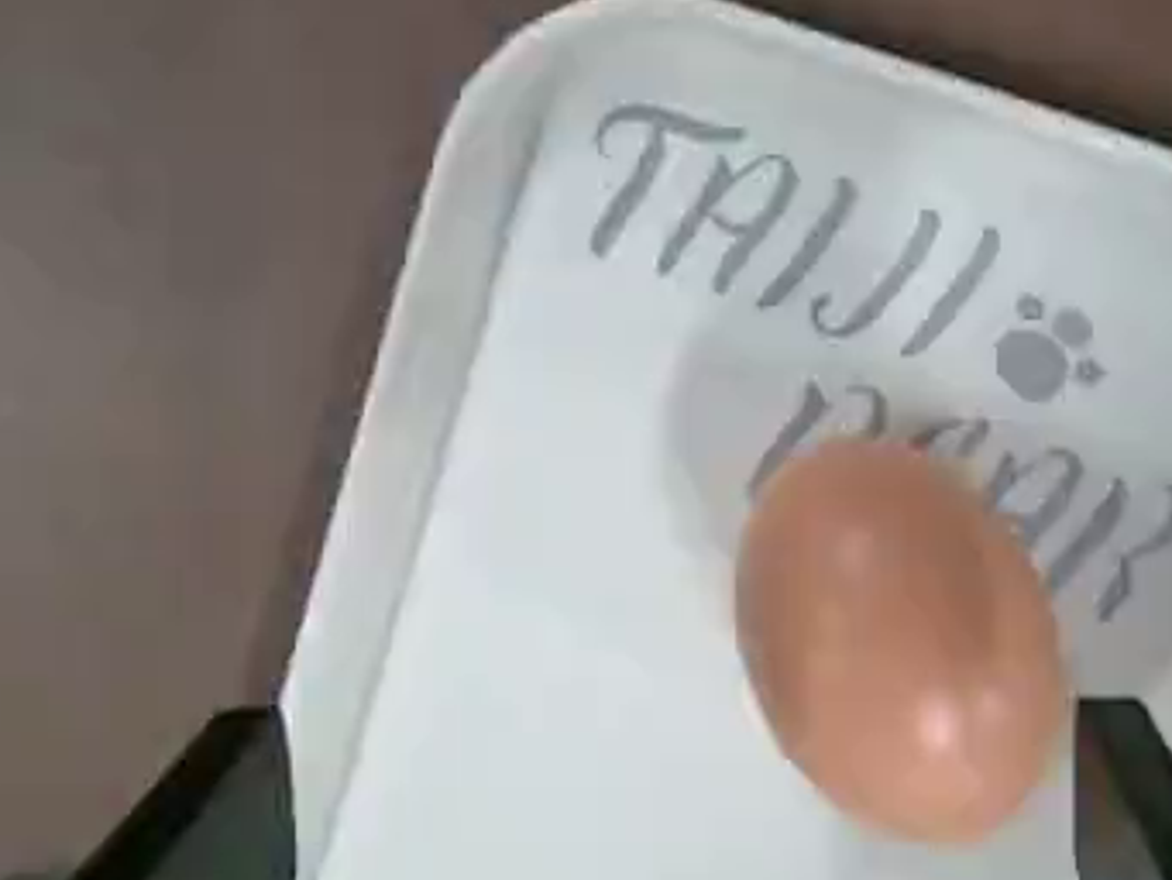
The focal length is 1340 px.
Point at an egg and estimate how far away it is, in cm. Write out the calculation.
Position in the image: (888, 599)
Edge pixels: (758, 502), (1037, 781)
Span in the image = √((1037 - 758)² + (781 - 502)²) = 395 px
Actual span ≈ 5.2 cm
Depth = focal length × actual span / span in the image = 1340 × 5.2 / 395 = 17.6 cm
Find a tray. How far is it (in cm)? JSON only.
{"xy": [720, 235], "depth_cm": 20.5}
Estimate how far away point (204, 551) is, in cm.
22.2
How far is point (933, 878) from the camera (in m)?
0.214
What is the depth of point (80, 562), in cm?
22.4
